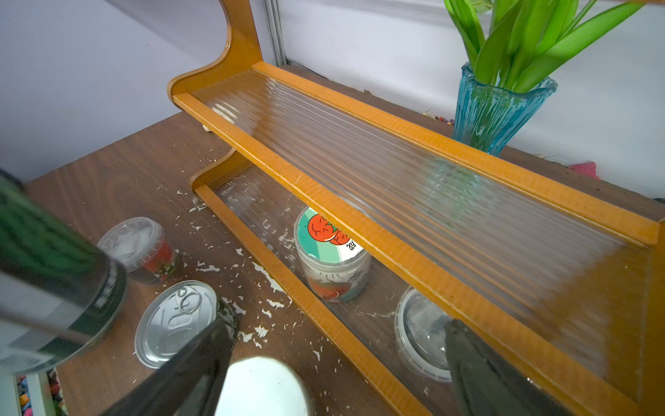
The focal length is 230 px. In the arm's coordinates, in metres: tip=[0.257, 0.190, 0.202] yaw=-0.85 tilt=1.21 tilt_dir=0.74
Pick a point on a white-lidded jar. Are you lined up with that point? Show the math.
White-lidded jar: pixel (336, 262)
Going straight down, the gripper lands at: (340, 393)
Error right in the image ≈ -0.002 m
Error up in the image ≈ 0.081 m
Image right, in the arm's axes = (cos(yaw), sin(yaw)) = (cos(-0.85), sin(-0.85)) = (0.660, -0.751)
Image up, in the arm's axes = (-sin(yaw), cos(yaw)) = (0.751, 0.660)
Move = error right · image right + error up · image up = -0.002 · (0.660, -0.751) + 0.081 · (0.751, 0.660) = (0.060, 0.055) m
Goal = tip + move = (0.257, 0.190) + (0.060, 0.055) = (0.317, 0.245) m
Length of the move = √(0.060² + 0.055²) = 0.081 m
Lined up (within 0.02 m)? 0.081 ≥ 0.02, so no
